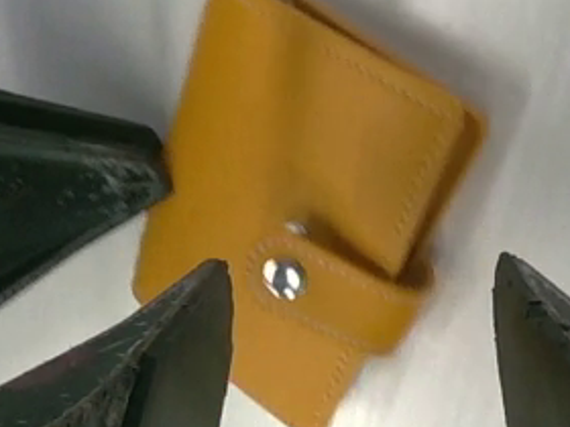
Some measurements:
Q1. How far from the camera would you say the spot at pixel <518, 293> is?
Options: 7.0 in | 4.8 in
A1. 4.8 in

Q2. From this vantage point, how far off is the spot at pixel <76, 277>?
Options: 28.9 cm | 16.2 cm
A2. 28.9 cm

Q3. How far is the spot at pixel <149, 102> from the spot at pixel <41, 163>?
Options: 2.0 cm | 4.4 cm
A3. 4.4 cm

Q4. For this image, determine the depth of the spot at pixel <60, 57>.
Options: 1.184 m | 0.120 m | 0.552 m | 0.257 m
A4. 0.257 m

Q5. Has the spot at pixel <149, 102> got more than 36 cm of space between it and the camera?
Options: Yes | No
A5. No

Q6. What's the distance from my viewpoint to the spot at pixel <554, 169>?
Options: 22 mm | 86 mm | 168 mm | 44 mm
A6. 168 mm

